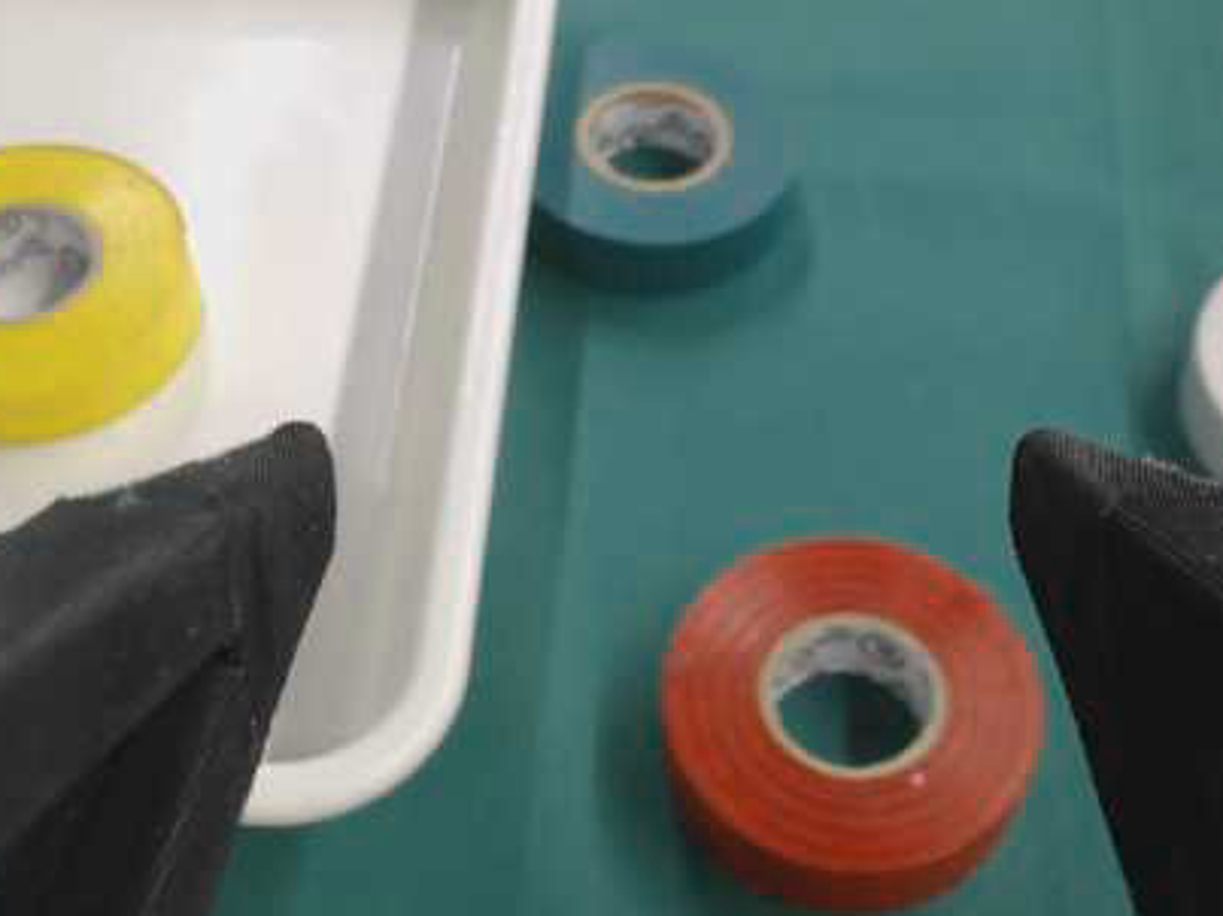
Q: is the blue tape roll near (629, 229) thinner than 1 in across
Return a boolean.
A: False
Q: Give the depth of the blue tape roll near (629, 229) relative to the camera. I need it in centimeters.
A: About 44.9 cm.
